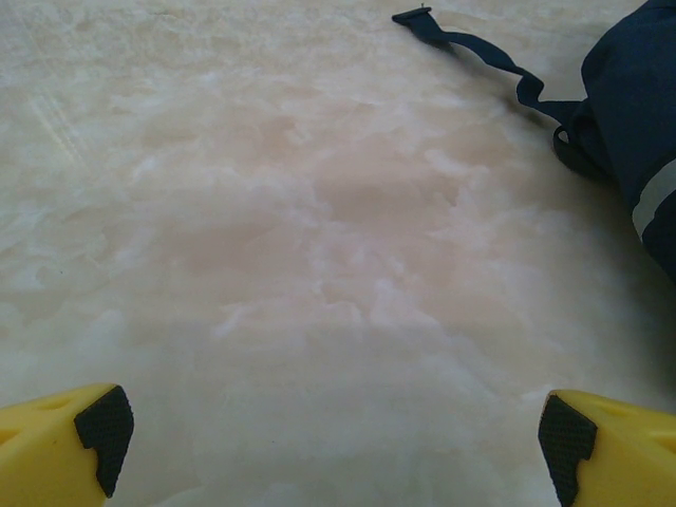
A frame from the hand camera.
Prompt: what's the side-to-side gap from the fingers to the dark bag strap
I need it in centimetres. Leave out the unit. Count right as positive.
Response: +6.0

Prompt: wrist view, fingers at the dark bag strap, up or down?
Response: up

Prompt: Tell me the distance between the camera and the dark bag strap. I need it in centimetres. Leave out the unit.
Response: 30.3

